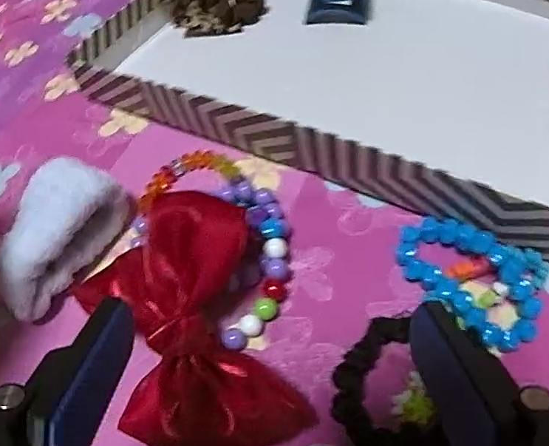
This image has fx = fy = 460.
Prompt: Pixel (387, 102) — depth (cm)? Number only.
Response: 25.4

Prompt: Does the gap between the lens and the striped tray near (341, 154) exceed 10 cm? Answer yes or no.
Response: Yes

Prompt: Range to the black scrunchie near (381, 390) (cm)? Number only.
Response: 16.6

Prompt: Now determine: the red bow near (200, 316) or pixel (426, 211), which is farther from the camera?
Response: pixel (426, 211)

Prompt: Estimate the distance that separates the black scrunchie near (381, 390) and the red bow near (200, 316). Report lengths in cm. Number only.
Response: 7.7

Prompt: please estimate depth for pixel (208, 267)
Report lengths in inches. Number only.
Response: 6.8

